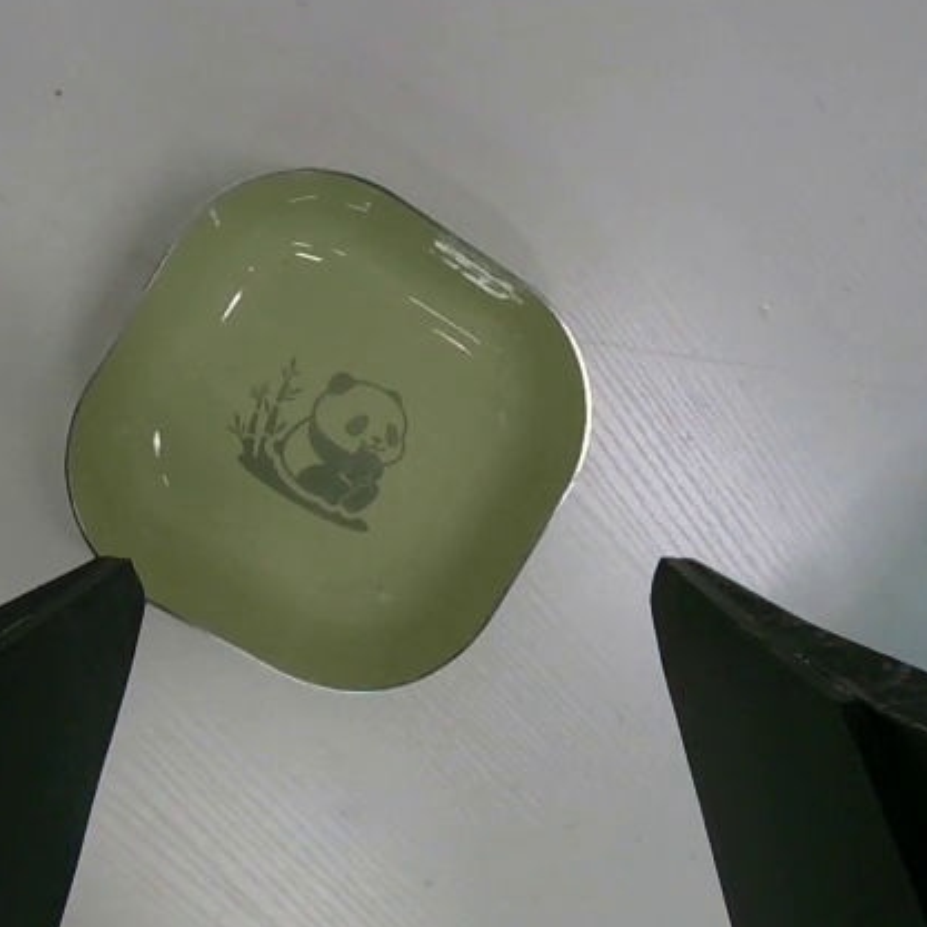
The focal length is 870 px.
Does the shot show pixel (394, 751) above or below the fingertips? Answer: below
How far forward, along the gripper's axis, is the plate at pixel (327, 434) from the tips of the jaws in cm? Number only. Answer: 11.7
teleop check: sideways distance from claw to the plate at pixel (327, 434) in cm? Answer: left: 2.7
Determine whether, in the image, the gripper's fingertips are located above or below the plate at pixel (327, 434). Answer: below
